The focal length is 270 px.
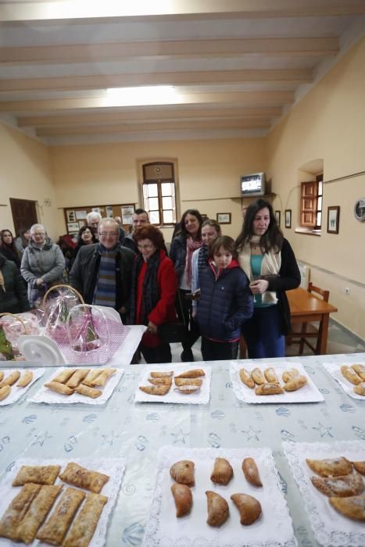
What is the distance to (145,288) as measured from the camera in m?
1.92

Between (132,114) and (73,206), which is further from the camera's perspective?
(73,206)

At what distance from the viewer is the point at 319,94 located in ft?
13.3

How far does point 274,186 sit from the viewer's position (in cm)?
639

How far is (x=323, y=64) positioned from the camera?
3836 millimetres

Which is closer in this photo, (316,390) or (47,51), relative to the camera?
(316,390)

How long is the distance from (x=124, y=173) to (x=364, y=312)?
5.98m

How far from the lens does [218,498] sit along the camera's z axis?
26.6 inches

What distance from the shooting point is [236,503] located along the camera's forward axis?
67 cm

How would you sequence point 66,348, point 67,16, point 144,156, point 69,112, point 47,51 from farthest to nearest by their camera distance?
point 144,156
point 69,112
point 47,51
point 67,16
point 66,348

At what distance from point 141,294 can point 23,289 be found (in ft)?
5.76

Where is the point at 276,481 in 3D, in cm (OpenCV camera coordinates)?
(25, 56, 71)

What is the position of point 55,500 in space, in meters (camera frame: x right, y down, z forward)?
(-0.34, 0.61, 0.72)

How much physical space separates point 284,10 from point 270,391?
3524 mm

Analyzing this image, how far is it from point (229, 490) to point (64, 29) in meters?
4.29

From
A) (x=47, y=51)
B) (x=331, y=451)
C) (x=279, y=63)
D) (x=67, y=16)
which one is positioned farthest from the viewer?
(x=279, y=63)

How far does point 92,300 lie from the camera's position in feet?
6.75

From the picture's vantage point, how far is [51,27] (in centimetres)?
296

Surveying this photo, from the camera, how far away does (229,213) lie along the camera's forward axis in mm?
7082

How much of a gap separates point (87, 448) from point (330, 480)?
2.34 feet

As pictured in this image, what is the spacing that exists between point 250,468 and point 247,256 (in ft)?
4.11

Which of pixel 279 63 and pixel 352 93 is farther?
pixel 279 63

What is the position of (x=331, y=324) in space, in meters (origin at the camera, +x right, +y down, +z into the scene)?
(2.17, 0.74, 3.87)
